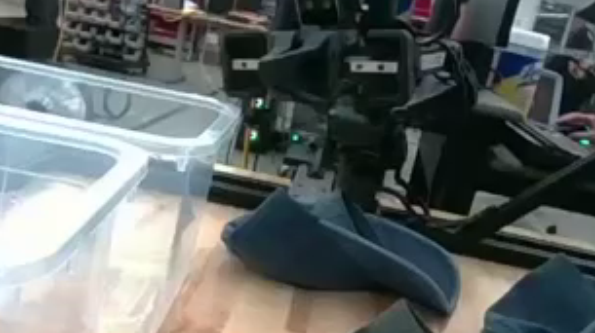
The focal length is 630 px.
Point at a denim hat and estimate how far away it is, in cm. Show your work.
Location: (317, 246)
Edges: (229, 224), (455, 266)
Span in the image = sqrt((455 - 229)^2 + (266 - 224)^2) = 230 px
True span ≈ 20.7 cm
Depth = focal length * true span / span in the image = 630 * 20.7 / 230 = 56.7 cm
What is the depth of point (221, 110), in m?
0.505
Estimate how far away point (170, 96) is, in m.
0.512
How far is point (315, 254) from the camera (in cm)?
52.8
